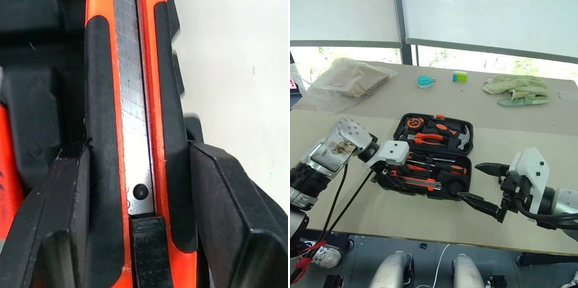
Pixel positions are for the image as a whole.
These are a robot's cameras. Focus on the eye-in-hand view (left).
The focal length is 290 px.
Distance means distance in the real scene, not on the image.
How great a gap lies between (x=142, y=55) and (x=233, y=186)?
0.215ft

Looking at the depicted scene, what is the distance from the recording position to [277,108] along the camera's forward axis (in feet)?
0.495

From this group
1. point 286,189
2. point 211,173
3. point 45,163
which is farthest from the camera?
point 286,189

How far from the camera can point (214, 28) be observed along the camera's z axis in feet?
0.511

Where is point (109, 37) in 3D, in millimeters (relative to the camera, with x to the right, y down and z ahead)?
(-13, -39, 104)

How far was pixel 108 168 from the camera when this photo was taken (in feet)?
0.309

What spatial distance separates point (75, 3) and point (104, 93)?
5.7cm

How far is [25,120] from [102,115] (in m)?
0.033

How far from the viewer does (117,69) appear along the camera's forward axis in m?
0.103

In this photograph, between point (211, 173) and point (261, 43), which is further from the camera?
point (261, 43)

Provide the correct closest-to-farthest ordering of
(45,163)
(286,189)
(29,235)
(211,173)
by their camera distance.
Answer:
(29,235), (211,173), (45,163), (286,189)

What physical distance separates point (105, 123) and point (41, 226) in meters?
0.045

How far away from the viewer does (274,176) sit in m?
0.143

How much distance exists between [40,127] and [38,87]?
17mm

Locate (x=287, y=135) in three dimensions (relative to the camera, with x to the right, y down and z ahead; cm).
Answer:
(7.0, -0.4, 14.9)

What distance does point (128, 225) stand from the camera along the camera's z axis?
0.093m

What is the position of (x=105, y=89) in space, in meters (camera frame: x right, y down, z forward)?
(-0.013, -0.019, 0.100)

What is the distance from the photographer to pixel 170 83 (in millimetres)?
108

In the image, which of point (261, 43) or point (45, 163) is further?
point (261, 43)

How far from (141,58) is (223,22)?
69 millimetres

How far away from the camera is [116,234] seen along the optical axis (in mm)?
89

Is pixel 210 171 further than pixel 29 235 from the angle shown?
Yes

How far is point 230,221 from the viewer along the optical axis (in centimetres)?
7.0
